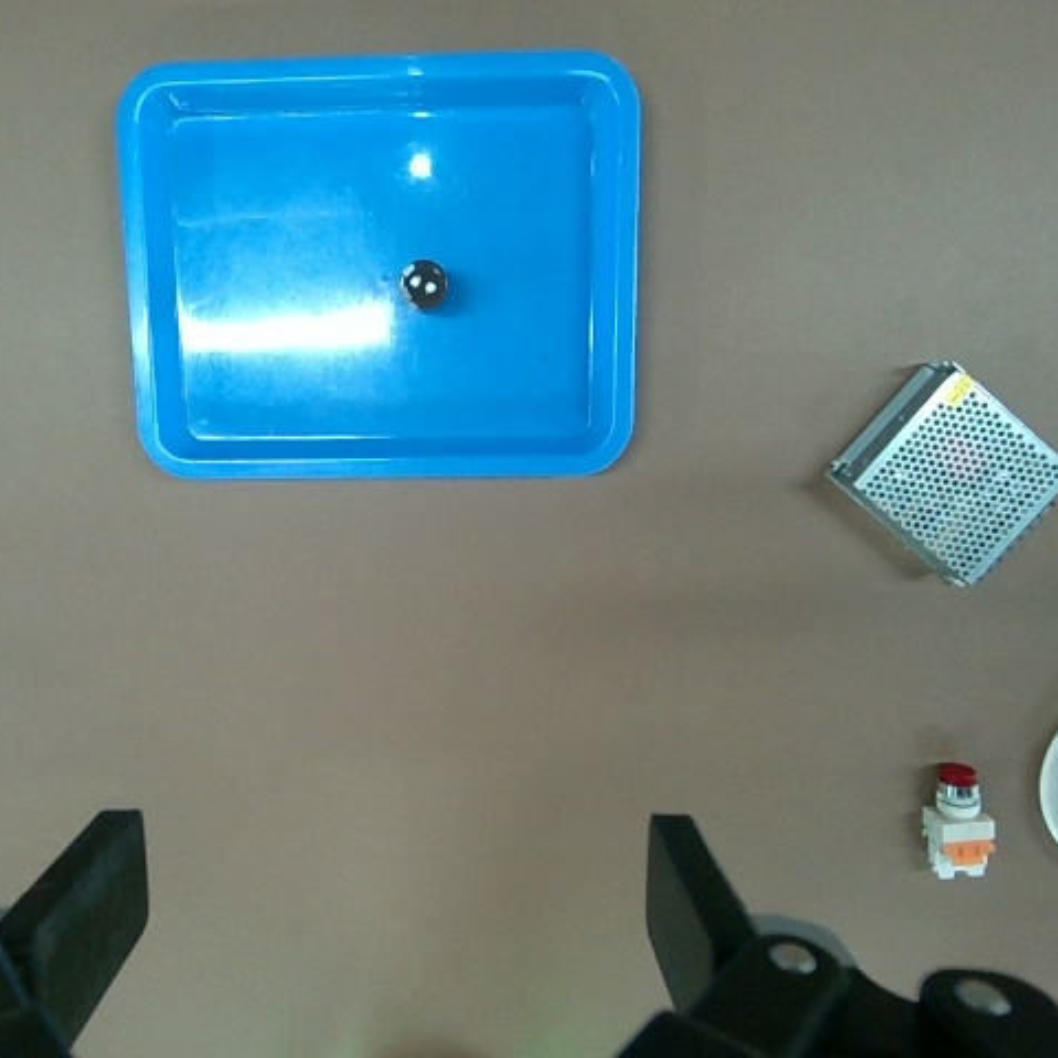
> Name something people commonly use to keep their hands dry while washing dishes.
rubber gloves
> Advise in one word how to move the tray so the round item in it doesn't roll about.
Slowly
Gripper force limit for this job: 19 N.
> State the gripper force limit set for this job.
19 N
> Work out how far the blue tray @ (157,265) is from the camera's viewpoint. Report lengths in inches. Answer in a sentence.
The camera is 22.4 inches from the blue tray @ (157,265).
> How wide does the blue tray @ (157,265) measure? Report lengths in inches. Tell me briefly.
Best guess: 13.2 inches.
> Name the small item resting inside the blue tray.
a shiny dark ball
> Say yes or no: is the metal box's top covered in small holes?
Yes, its top is covered in small holes.
